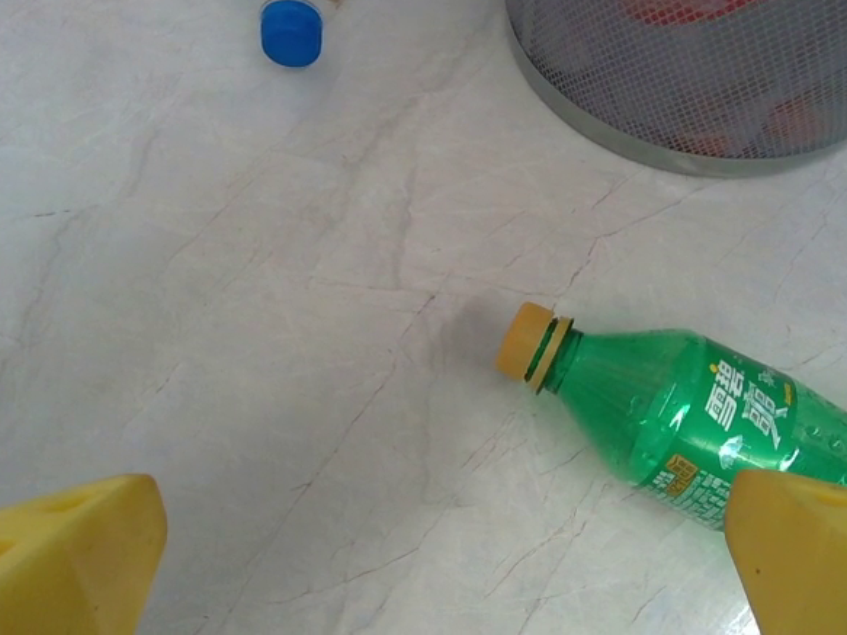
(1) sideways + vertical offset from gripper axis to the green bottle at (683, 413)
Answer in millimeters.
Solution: 78 mm to the right and 43 mm down.
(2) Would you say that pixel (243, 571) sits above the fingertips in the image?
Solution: No.
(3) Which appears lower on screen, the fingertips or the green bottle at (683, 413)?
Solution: The fingertips.
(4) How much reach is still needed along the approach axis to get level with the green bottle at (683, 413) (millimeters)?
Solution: 77 mm.
